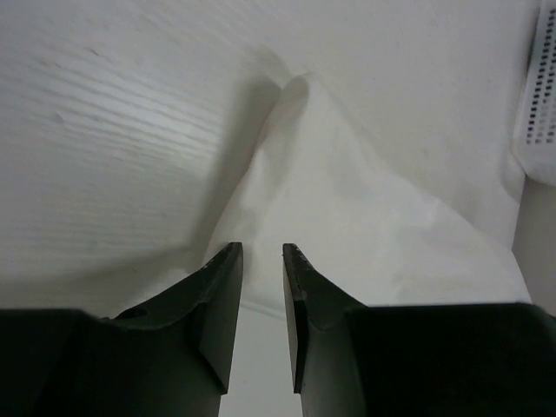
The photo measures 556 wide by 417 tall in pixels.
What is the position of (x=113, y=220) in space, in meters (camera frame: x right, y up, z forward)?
(-0.060, -0.003, 0.127)

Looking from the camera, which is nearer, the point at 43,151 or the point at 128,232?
the point at 43,151

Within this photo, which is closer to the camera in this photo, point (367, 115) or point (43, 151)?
point (43, 151)

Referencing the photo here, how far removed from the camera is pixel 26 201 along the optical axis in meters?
0.11

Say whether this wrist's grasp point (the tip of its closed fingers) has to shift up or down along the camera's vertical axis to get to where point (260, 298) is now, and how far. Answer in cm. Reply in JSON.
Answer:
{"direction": "down", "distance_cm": 2.9}

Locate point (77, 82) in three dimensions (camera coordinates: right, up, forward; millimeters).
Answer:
(-65, 44, 113)

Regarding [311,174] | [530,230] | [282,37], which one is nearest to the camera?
[282,37]

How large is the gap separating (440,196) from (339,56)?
21.4 centimetres

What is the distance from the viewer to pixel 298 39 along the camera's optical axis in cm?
18.1

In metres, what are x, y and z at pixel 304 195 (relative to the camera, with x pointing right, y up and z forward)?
(0.019, 0.010, 0.195)

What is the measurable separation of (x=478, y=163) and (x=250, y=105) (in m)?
0.38

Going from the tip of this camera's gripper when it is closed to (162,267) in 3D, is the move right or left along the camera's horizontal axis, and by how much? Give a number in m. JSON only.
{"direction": "left", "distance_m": 0.042}

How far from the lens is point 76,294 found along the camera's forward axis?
12.2 centimetres

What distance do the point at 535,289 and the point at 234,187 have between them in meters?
0.75

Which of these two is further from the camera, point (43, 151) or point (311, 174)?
point (311, 174)

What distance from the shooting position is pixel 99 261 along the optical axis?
0.13 m

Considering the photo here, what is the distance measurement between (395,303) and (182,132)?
23.8cm

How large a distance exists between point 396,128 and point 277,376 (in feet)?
0.67

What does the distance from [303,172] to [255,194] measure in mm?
36

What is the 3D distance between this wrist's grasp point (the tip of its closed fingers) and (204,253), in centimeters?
2.8

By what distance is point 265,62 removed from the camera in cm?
16.7

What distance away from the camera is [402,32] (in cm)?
25.6

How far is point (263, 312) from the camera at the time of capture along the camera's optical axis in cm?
19.1

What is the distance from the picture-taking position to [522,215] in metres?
0.69

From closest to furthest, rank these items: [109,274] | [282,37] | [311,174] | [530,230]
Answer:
[109,274] < [282,37] < [311,174] < [530,230]

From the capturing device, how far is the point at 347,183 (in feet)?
0.73

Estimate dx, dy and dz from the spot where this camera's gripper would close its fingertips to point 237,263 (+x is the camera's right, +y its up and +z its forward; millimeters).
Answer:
(-10, -5, -6)
